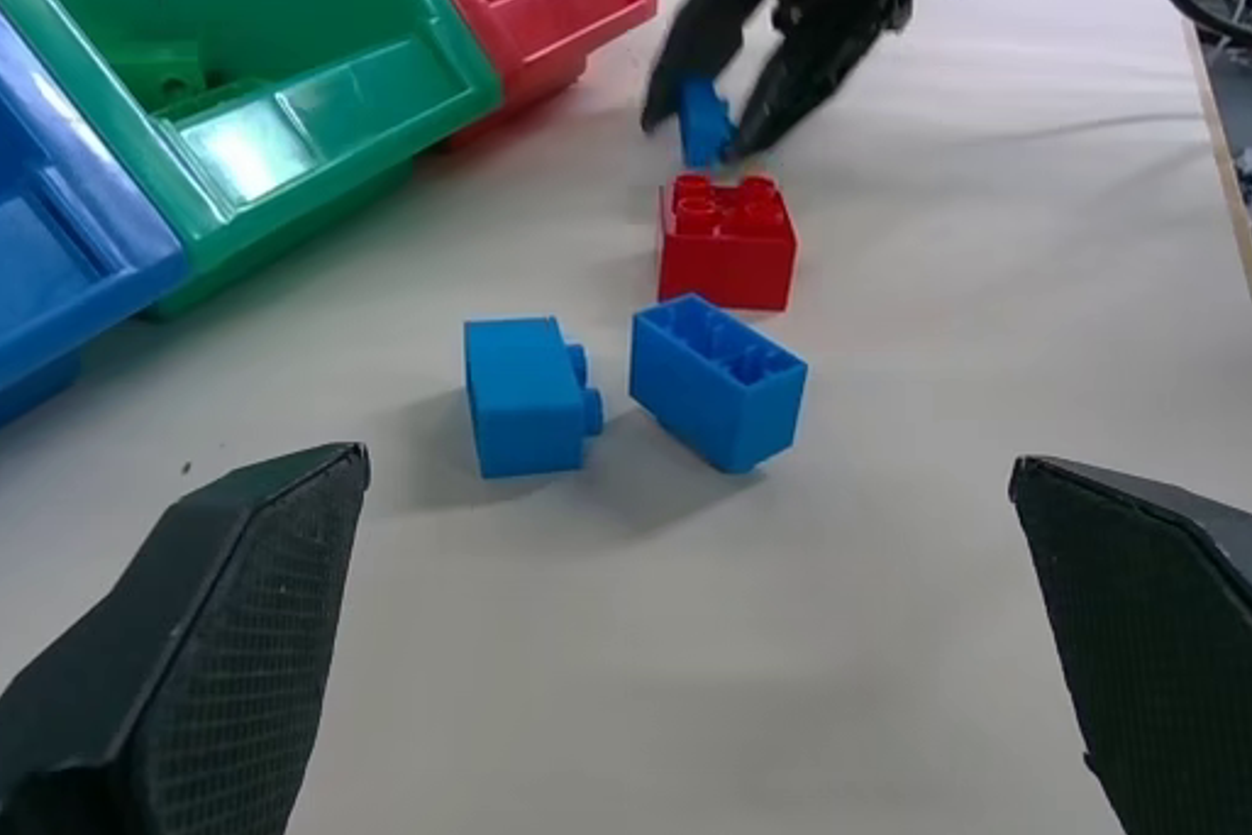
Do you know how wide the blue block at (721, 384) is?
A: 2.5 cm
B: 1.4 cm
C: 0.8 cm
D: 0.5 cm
A: 2.5 cm

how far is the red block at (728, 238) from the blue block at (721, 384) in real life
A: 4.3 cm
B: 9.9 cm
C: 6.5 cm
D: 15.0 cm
C: 6.5 cm

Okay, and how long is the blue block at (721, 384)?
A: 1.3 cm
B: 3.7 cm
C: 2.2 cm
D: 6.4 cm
B: 3.7 cm

